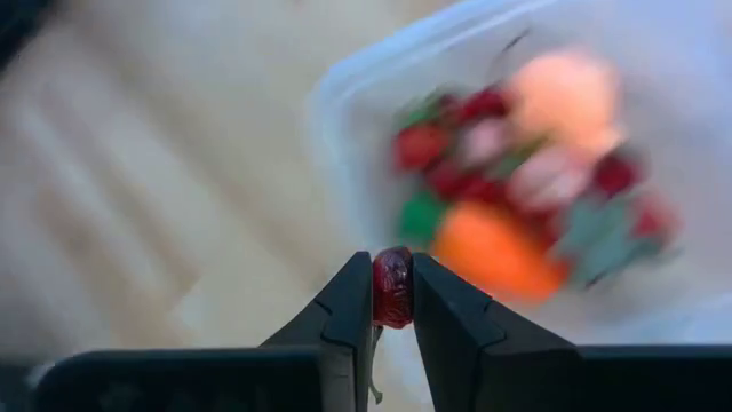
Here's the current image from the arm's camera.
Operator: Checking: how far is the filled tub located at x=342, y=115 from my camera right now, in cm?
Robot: 26.1cm
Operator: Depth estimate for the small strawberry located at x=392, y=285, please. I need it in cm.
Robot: 10.9cm
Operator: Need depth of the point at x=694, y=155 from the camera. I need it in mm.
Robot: 205mm
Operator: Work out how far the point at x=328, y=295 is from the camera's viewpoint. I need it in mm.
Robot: 77mm
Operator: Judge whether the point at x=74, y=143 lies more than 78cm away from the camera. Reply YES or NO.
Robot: NO
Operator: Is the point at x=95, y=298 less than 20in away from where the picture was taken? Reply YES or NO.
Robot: YES
